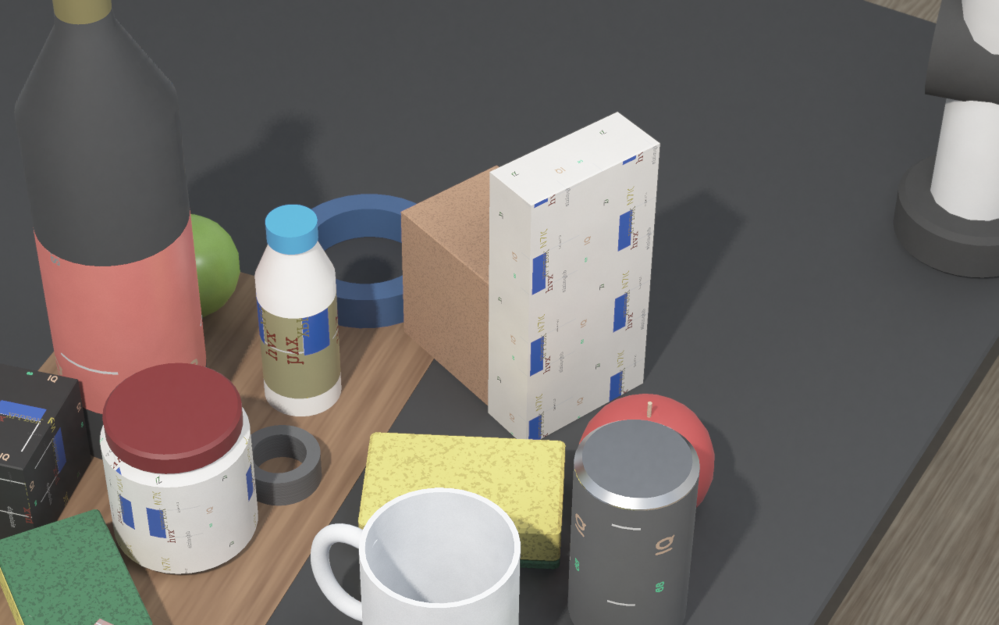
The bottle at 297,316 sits 1.30 m from the camera.
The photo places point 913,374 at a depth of 1.39 m.
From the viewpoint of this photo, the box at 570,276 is 1.27 m away.
